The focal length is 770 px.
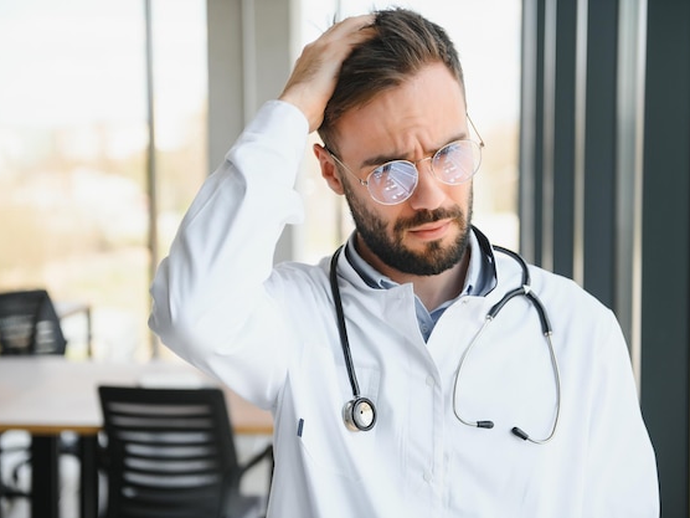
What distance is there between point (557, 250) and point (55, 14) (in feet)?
14.8

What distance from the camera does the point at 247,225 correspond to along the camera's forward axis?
3.81 feet

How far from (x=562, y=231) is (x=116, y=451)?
1932mm

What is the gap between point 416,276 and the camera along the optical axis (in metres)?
1.32

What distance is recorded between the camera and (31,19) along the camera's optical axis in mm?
5942

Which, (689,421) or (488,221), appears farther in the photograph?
(488,221)

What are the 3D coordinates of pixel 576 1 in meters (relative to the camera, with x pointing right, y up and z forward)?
(0.88, 0.97, 2.94)

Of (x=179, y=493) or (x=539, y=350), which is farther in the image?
(x=179, y=493)

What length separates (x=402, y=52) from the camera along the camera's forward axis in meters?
1.26

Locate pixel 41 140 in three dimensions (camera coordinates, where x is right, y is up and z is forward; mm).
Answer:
(-2409, 936, 6106)

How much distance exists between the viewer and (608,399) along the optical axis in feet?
3.97

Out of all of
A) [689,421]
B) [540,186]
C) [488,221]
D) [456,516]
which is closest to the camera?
[456,516]

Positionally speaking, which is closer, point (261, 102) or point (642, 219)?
point (642, 219)

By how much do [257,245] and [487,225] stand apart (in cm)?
440

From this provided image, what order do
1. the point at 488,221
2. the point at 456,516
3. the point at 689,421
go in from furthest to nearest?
the point at 488,221
the point at 689,421
the point at 456,516

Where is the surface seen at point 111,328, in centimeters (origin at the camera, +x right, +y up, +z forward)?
(-191, -57, 628)

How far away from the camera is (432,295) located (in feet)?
4.40

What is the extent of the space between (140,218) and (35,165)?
3.10ft

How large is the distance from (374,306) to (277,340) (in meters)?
0.17

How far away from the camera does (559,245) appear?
3.21 metres

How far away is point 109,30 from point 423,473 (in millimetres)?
5566

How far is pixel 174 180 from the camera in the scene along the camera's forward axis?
20.0 ft

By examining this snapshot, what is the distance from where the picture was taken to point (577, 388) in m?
1.22
